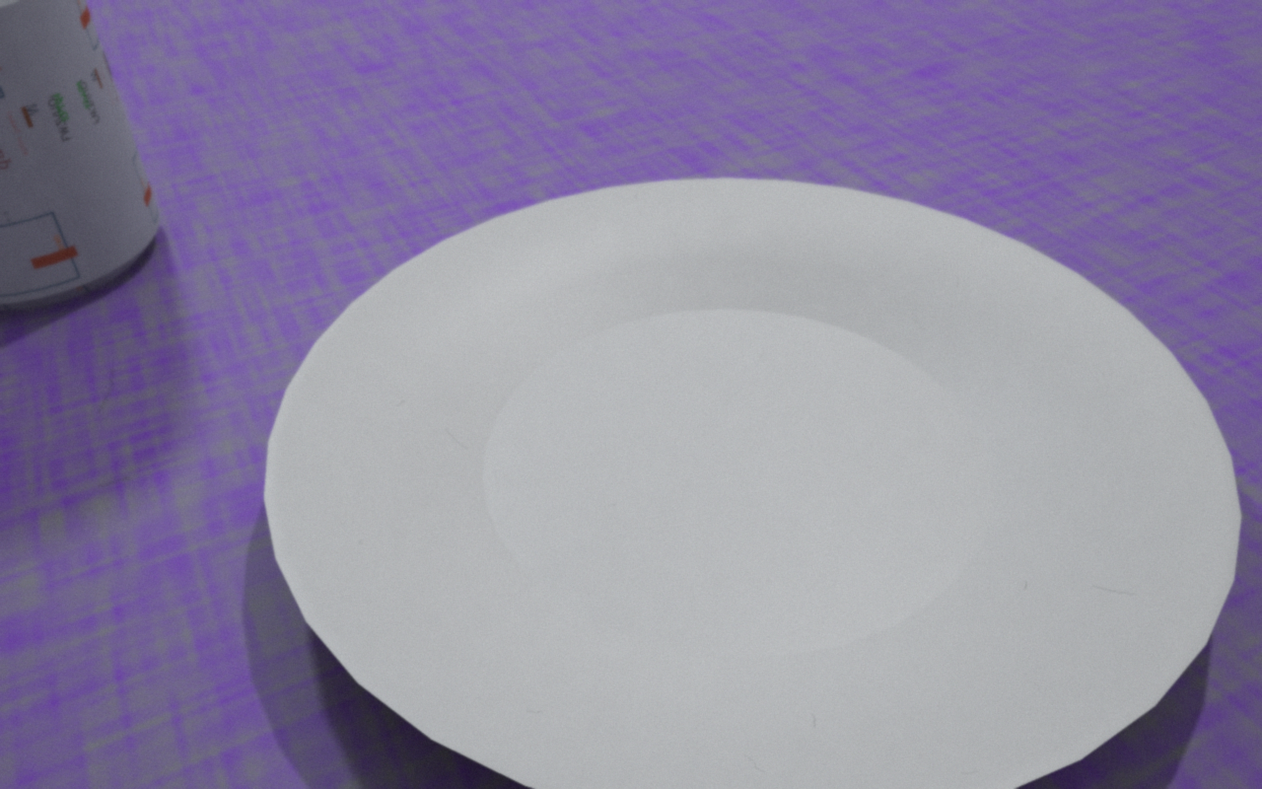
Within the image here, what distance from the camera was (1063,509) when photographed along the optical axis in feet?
0.70

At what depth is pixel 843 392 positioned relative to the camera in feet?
0.82

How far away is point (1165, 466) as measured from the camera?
0.21 metres

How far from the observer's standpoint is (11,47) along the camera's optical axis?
0.835 ft

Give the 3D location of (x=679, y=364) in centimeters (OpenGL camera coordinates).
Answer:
(1.2, 0.7, -26.1)

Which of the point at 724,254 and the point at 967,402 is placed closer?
the point at 967,402

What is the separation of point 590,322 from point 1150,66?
271mm

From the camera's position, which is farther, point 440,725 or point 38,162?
point 38,162

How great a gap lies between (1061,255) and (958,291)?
0.184 feet

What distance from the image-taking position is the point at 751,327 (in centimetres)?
27.2

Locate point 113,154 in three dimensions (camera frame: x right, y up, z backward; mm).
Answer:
(-142, 66, -290)

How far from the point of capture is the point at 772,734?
0.17 m

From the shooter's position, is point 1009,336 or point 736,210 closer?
point 1009,336

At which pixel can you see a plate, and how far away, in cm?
[751, 496], 22.5 cm

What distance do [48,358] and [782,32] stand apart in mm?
308

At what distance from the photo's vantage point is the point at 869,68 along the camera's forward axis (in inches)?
16.19

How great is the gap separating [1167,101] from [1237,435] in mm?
189

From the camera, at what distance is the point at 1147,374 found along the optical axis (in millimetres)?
231
